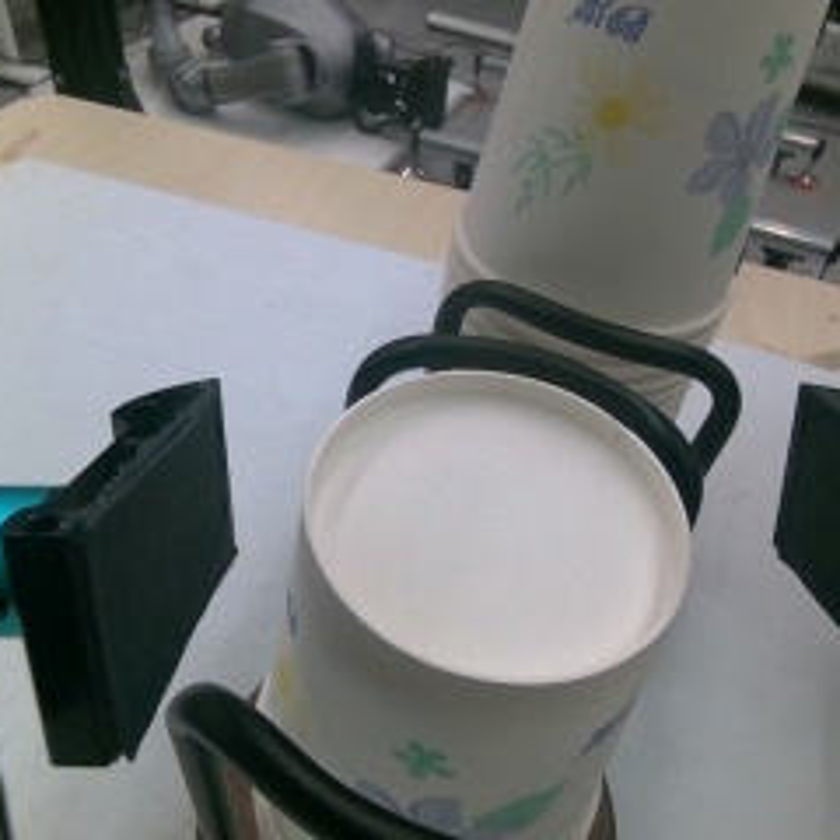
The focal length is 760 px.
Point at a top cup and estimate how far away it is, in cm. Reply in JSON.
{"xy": [491, 579], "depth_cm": 10.7}
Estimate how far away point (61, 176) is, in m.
0.412
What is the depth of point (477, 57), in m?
2.305
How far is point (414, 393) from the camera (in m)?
0.130
